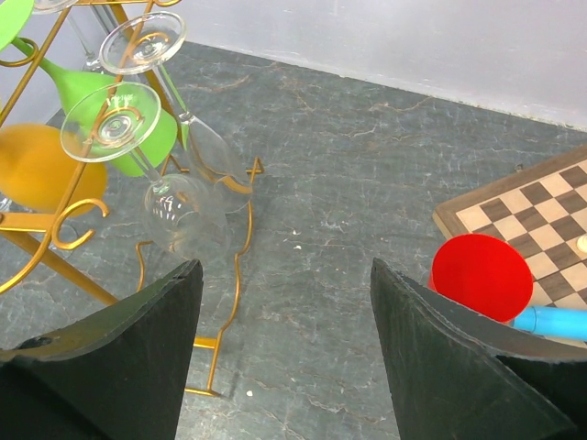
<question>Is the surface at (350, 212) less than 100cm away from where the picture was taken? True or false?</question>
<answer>True</answer>
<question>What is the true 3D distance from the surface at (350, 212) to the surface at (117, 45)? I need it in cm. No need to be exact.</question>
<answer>38cm</answer>
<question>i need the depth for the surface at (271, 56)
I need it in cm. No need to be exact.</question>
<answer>79cm</answer>
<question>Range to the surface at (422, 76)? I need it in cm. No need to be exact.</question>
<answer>68cm</answer>
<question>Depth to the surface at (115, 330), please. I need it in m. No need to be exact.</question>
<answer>0.08m</answer>
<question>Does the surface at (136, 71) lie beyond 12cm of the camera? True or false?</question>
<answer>True</answer>
